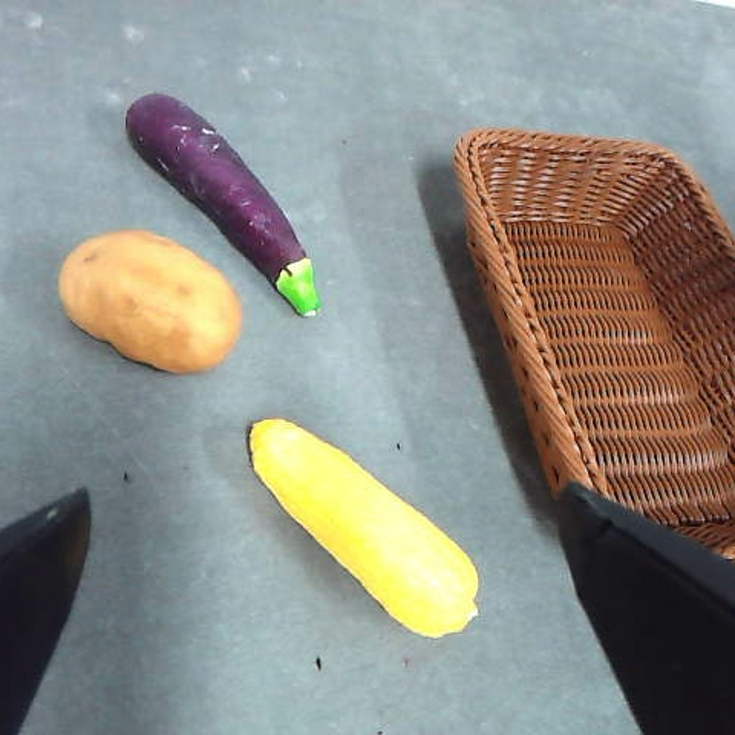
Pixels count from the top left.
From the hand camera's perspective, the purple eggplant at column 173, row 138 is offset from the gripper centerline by 5.5 cm up.
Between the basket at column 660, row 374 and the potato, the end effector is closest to the potato.
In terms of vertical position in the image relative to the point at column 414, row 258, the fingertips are further down.
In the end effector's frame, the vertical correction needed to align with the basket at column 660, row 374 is 9.3 cm down.
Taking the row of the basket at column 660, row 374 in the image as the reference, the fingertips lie below it.
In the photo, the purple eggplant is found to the left of the gripper.
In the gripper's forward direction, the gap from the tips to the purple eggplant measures 31.3 cm.
